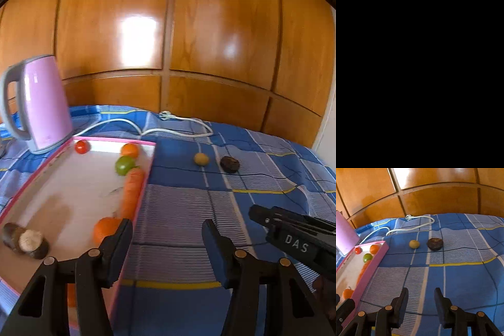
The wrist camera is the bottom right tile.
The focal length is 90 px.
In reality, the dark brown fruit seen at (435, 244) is 43 millimetres wide.
